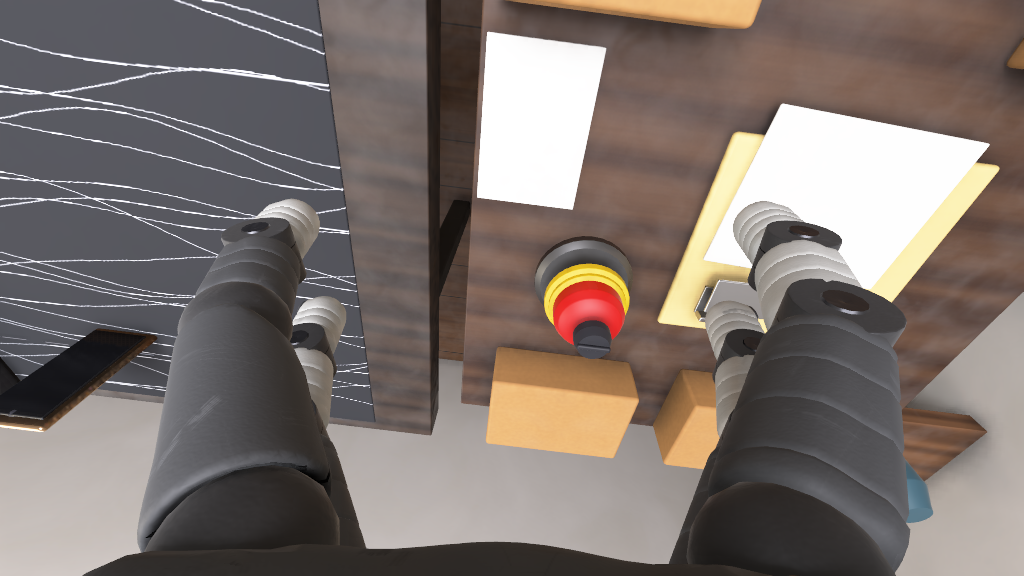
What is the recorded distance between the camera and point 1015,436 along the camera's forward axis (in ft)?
2.359

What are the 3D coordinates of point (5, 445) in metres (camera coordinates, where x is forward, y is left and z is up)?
(1.072, 1.382, -0.430)

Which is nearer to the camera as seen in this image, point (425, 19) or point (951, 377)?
point (425, 19)

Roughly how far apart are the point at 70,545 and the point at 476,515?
36.75 inches

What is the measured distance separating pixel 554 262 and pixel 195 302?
32.8 centimetres

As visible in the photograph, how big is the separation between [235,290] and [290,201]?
0.055 m

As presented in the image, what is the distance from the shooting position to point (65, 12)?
300 millimetres

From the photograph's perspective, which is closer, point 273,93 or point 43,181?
point 273,93

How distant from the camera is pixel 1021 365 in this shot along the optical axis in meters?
0.723

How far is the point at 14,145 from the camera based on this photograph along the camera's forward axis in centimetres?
36.2

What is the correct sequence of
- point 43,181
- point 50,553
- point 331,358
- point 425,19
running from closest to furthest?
point 331,358, point 425,19, point 43,181, point 50,553

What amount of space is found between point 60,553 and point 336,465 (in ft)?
4.543

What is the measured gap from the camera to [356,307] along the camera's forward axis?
17.52 inches

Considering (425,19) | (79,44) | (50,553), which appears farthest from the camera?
(50,553)

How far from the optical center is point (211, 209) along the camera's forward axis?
38.7 cm

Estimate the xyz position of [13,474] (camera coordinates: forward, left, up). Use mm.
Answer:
(1015, 1287, -482)

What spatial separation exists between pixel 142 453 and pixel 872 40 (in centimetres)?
165.2

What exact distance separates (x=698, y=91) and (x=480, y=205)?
20.1 cm

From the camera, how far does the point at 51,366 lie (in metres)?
0.430

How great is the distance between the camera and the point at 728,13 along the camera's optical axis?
231 millimetres

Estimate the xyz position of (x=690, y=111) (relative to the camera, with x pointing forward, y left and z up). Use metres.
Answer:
(0.315, -0.143, 0.142)

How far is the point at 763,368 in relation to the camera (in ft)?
0.204
